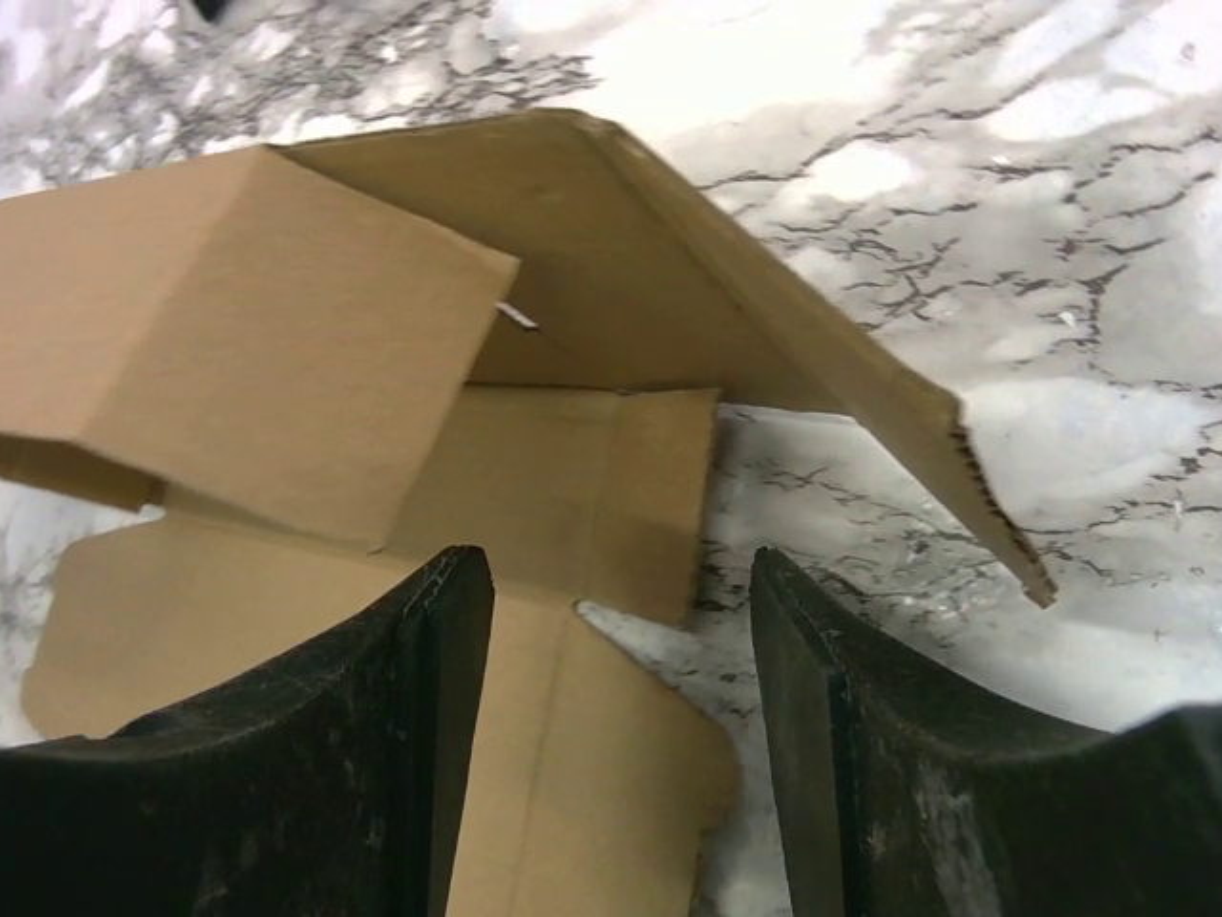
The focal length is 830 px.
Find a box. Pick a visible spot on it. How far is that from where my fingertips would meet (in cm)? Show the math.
Where the fingertips would meet: at (617, 569), depth ≈ 14.9 cm
Box: at (205, 335), depth ≈ 10.3 cm
Ahead = object depth - fingertip depth = 10.3 - 14.9 = -4.6 cm
Right of the fingertips ≈ -5.0 cm
Down from the fingertips ≈ -3.5 cm
Distance = sqrt(ahead^2 + right^2 + down^2) = sqrt((-4.6)^2 + (-5.0)^2 + (-3.5)^2) = 7.6 cm
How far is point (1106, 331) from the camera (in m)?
0.142
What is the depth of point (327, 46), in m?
0.286
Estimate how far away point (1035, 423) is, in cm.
14.5
